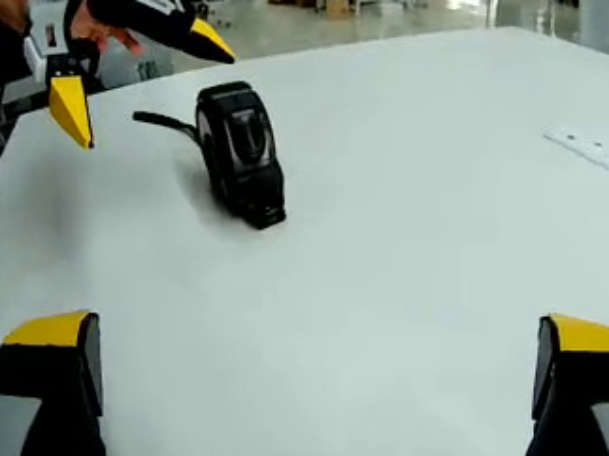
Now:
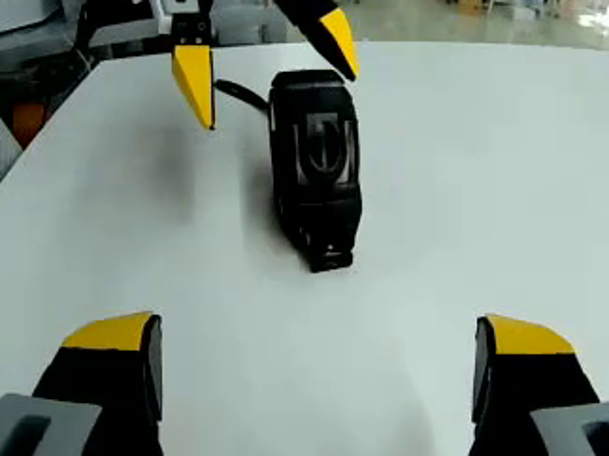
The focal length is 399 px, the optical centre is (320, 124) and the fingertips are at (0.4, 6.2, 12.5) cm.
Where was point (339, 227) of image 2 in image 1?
[270, 193]
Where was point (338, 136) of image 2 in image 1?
[257, 124]
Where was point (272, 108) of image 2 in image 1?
[199, 119]
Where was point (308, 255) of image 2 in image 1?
[251, 218]
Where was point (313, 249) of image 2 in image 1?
[256, 212]
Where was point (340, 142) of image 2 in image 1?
[259, 129]
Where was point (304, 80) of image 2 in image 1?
[224, 90]
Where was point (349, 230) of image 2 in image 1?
[278, 194]
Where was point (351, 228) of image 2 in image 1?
[279, 192]
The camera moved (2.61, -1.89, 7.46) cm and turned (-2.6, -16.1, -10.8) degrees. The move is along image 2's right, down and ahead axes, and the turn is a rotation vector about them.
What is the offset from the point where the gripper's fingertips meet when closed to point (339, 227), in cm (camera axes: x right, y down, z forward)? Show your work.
Match in image 1: (270, 193)
Lens distortion: small
Without the rotation = (270, 193) rotated by (2.6, 16.1, 10.8) degrees = (372, 175)
Parallax in y = 175 - 227 = -52 px
Pixels from centre = 175 - 124 = 51 px
Depth = (focal length × move down - pixels from centre × move ahead) / parallax = (399 × (-1.89) - 51 × 7.46) / (-52) = (-754.11 - 380.46) / (-52) = -1134.57 / (-52) = 21.8 cm
Right of the camera ≈ 1.1 cm
Down from the camera ≈ 5.8 cm
Offset = (right, down, depth) - fingertips = (1.1, 5.8, 21.8) - (0.4, 6.2, 12.5) = (0.7, -0.4, 9.3) cm
Between the fingers? no
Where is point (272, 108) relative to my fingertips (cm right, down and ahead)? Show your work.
Match in image 1: (199, 119)
Lens distortion: too large to triangulate
Estimated depth ≈ 23.0 cm
Right of the camera = (x - centre x) × depth / focal length = (272 - 320) × 23.0 / 399 = -2.8 cm
Down from the camera = (y - centre y) × depth / focal length = (108 - 124) × 23.0 / 399 = -0.9 cm
Offset = (right, down, depth) - fingertips = (-2.8, -0.9, 23.0) - (0.4, 6.2, 12.5) = (-3.2, -7.1, 10.5) cm
Between the fingers? no
